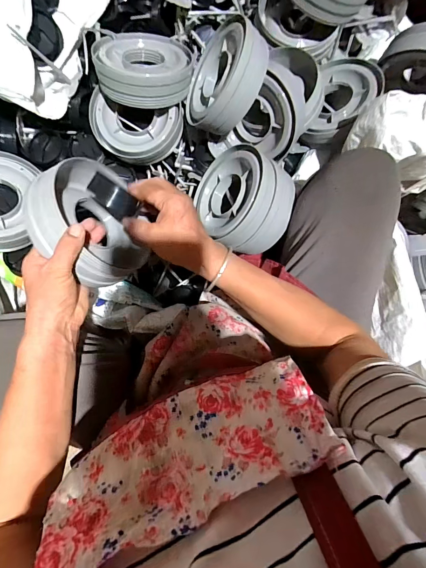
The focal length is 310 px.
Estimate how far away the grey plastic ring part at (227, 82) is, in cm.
49.6
